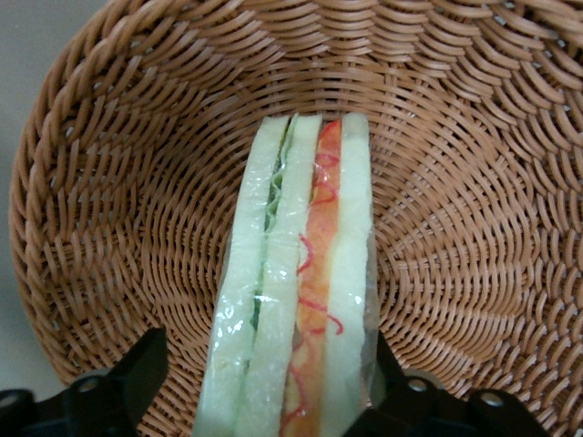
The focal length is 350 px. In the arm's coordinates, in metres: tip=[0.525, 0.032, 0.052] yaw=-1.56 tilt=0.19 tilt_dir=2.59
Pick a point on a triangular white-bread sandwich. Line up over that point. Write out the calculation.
Triangular white-bread sandwich: at (295, 300)
Spot straight below the gripper: (279, 292)
Gap right in the image ≈ 0.016 m
Gap up in the image ≈ 0.040 m (measured in the arm's xy plane; from this camera angle, the point appears below the landing spot)
Image right, in the arm's axes = (cos(yaw), sin(yaw)) = (cos(-1.56), sin(-1.56)) = (0.011, -1.000)
Image up, in the arm's axes = (-sin(yaw), cos(yaw)) = (1.000, 0.011)
Move = gap right × image right + gap up × image up = 0.016 × (0.011, -1.000) + 0.040 × (1.000, 0.011) = (0.040, -0.016) m
Target = tip + move = (0.525, 0.032) + (0.040, -0.016) = (0.565, 0.016) m
Length of the move = √(0.040² + (-0.016)²) = 0.043 m
Already lined up (within 0.02 m)? 0.043 ≥ 0.02, so no
